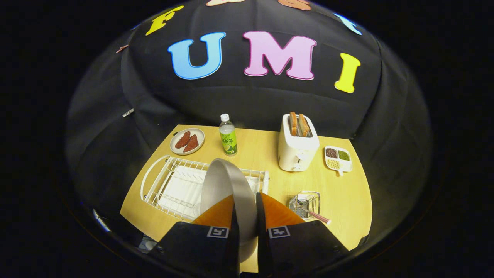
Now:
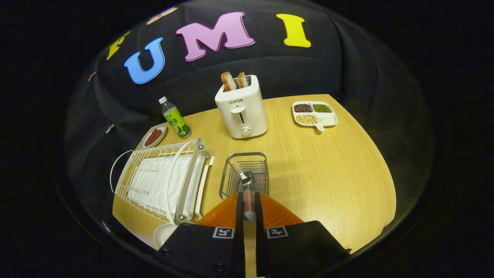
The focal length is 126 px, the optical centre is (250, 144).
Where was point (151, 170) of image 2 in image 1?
[194, 181]
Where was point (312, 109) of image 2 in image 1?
[337, 155]
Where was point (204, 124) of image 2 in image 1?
[249, 146]
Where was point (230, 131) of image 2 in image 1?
[282, 163]
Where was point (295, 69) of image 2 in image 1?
[332, 111]
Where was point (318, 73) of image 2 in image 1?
[347, 117]
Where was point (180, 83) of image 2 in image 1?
[228, 94]
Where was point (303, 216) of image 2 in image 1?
hidden
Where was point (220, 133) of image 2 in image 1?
[268, 160]
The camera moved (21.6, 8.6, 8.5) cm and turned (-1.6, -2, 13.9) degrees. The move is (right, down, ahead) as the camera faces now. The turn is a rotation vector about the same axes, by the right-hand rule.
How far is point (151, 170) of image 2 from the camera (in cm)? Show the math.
Match in image 1: (194, 181)
Lens distortion: too large to triangulate
Depth ≈ 37.0 cm
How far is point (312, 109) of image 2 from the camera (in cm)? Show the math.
Match in image 1: (337, 155)
Lens distortion: too large to triangulate
Depth ≈ 39.6 cm
